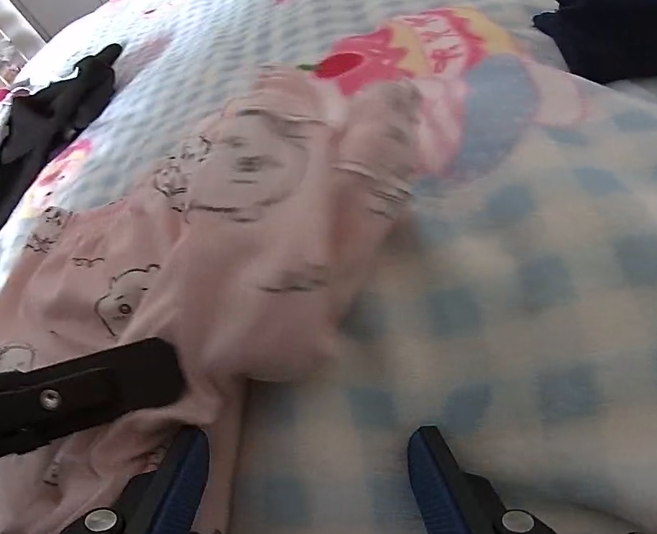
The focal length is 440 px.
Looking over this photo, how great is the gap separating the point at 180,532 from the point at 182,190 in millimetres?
118

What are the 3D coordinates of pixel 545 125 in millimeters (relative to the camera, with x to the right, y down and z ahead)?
(77, -52, 139)

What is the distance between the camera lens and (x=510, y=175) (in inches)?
5.24

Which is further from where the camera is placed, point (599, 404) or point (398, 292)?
point (398, 292)

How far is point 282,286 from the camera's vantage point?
114mm

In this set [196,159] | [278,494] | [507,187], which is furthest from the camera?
[196,159]

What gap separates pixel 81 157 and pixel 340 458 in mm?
400

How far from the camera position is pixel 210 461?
0.362ft

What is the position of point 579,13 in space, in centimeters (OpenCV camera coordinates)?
(12.3, -12.8, 16.5)

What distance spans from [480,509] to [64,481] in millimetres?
129

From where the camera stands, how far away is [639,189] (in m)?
0.106

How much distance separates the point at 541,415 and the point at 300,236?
0.253ft

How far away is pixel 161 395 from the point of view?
106mm

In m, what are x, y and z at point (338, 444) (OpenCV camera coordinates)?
(0.003, 0.047, 0.111)

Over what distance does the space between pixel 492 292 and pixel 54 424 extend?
0.119 m

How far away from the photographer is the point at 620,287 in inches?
3.75

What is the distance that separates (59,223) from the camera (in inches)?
7.94

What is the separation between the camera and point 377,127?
0.453ft

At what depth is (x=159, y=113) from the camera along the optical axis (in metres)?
0.346

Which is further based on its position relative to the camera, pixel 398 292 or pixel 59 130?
pixel 59 130

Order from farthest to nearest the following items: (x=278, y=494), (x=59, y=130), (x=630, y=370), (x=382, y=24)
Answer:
(x=59, y=130) → (x=382, y=24) → (x=278, y=494) → (x=630, y=370)

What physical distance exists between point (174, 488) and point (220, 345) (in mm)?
41

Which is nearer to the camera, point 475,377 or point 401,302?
point 475,377
